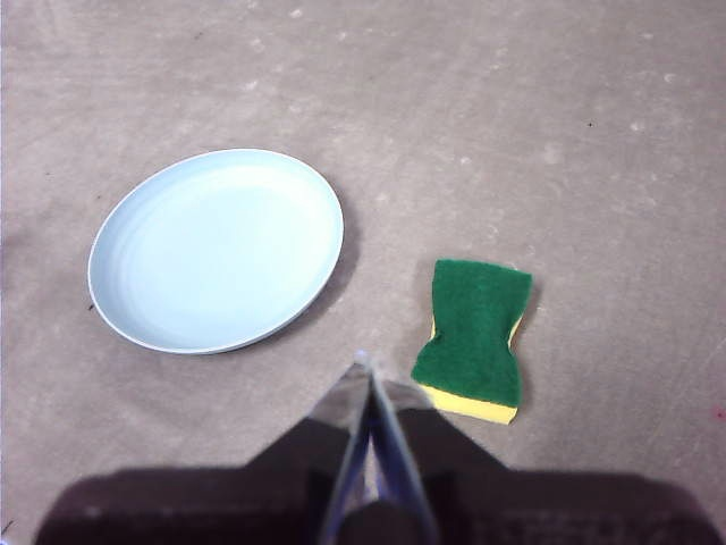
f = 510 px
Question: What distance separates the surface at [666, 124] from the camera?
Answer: Roughly 466 mm.

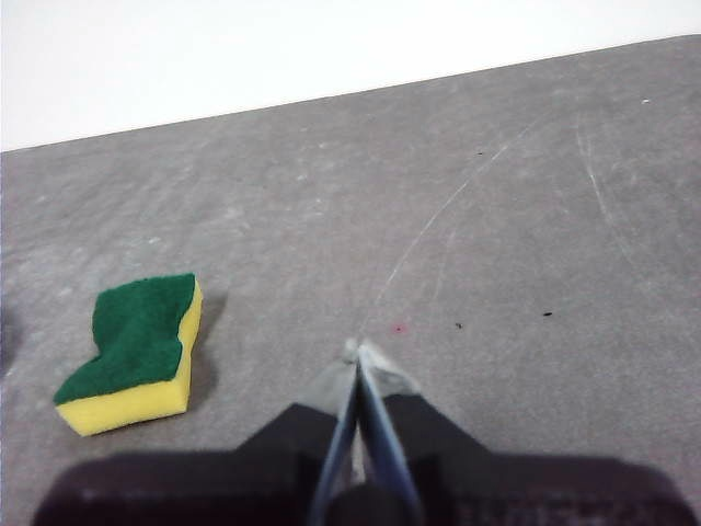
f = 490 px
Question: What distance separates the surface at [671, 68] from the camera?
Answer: Roughly 595 mm.

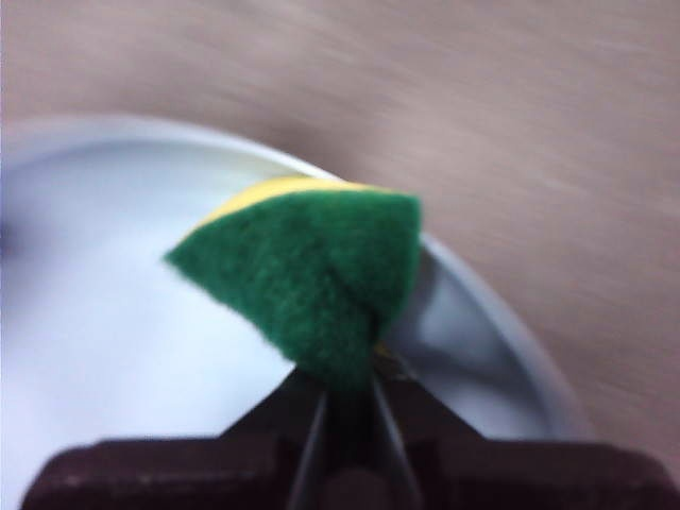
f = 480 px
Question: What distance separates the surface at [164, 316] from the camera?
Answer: Roughly 222 mm.

